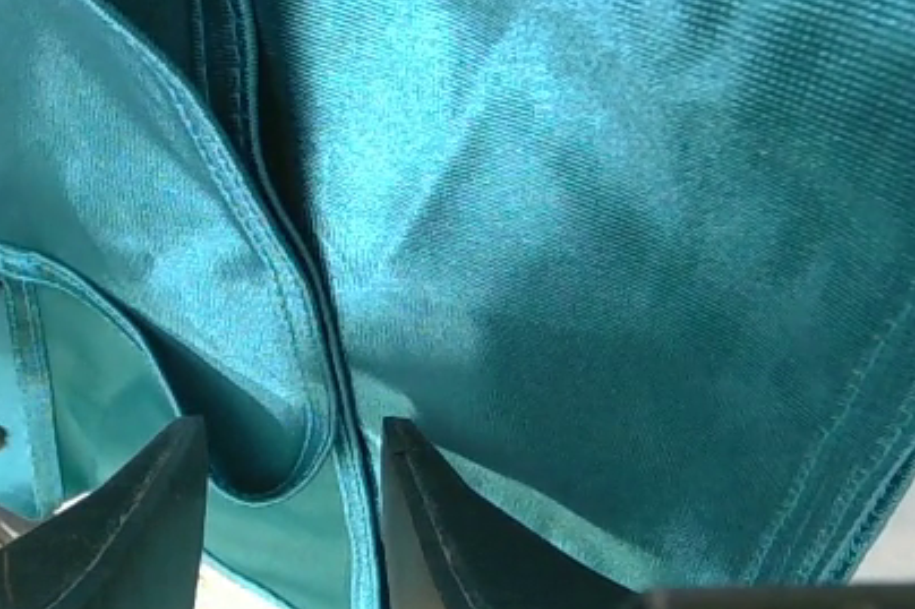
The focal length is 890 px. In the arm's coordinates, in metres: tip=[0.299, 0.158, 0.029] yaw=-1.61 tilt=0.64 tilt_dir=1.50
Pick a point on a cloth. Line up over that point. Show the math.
Cloth: pixel (338, 103)
Going straight down, the gripper lands at: (330, 396)
Gap right in the picture ~ 0.002 m
Gap up in the picture ~ 0.060 m
Picture right, in the arm's axes = (cos(yaw), sin(yaw)) = (cos(-1.61), sin(-1.61)) = (-0.039, -0.999)
Picture up, in the arm's axes = (-sin(yaw), cos(yaw)) = (0.999, -0.039)
Move = gap right * picture right + gap up * picture up = 0.002 * (-0.039, -0.999) + 0.060 * (0.999, -0.039) = (0.060, -0.004) m
New position = tip + move = (0.299, 0.158) + (0.060, -0.004) = (0.359, 0.154) m
Length of the move = sqrt(0.060**2 + (-0.004)**2) = 0.060 m
Lined up before the move (within 0.02 m)? 0.060 >= 0.02, so no
